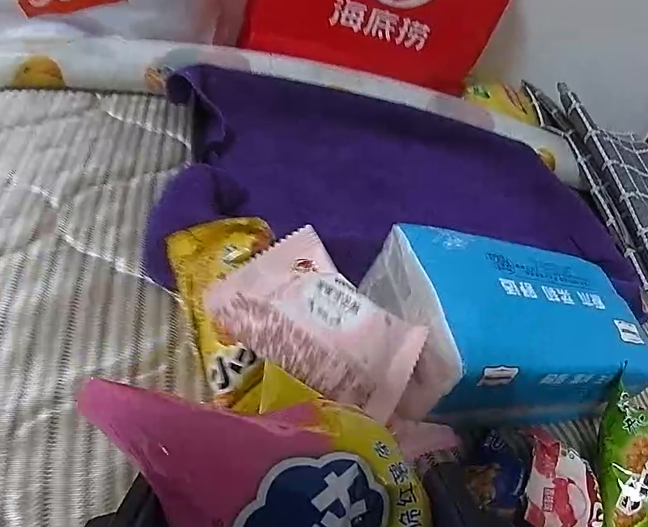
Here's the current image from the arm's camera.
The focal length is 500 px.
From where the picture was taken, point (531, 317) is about 20.8cm away.
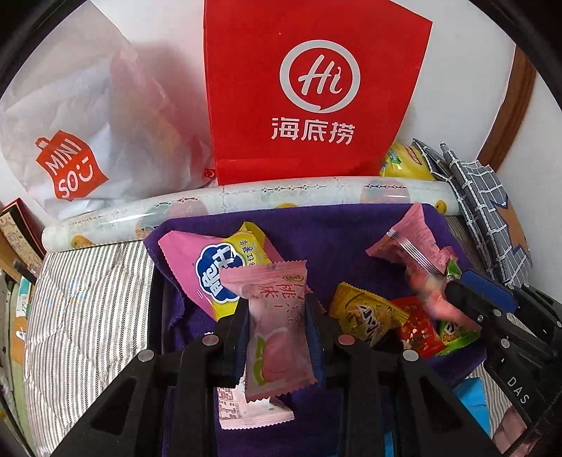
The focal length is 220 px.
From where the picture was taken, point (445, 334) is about 14.6cm away.
